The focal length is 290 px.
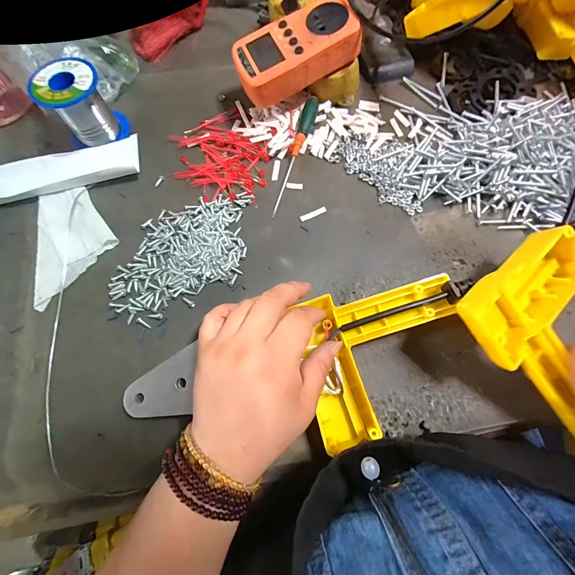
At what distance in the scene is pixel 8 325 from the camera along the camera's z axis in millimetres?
274

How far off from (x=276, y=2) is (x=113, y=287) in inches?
15.53

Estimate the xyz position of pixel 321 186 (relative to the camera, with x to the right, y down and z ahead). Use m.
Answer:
(0.037, -0.110, 0.315)

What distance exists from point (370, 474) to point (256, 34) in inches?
16.25

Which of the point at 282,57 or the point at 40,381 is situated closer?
the point at 40,381

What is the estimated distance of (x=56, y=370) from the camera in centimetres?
25.6

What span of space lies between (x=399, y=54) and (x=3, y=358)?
55.5 cm

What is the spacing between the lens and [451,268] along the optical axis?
27.1 centimetres

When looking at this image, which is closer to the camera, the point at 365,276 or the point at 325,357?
the point at 325,357

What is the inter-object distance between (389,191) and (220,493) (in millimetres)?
301

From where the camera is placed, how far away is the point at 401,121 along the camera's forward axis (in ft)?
1.11

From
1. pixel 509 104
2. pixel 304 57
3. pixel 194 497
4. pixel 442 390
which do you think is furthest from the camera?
pixel 509 104

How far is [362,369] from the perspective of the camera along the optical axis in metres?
0.25

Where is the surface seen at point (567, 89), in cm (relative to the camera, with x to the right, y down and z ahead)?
(34.5, -24.4, 35.5)

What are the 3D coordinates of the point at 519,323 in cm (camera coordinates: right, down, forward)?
(17.3, 2.7, 21.5)

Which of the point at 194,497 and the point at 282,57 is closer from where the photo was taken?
the point at 194,497

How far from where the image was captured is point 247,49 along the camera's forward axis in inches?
11.84

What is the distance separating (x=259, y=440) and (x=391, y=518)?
0.279 ft

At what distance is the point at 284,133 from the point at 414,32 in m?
0.21

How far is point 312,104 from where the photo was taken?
1.062ft

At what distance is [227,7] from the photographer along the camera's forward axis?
42.8 cm

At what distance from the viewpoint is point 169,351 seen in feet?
0.85

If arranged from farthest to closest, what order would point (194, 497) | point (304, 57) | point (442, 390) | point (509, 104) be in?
1. point (509, 104)
2. point (304, 57)
3. point (442, 390)
4. point (194, 497)
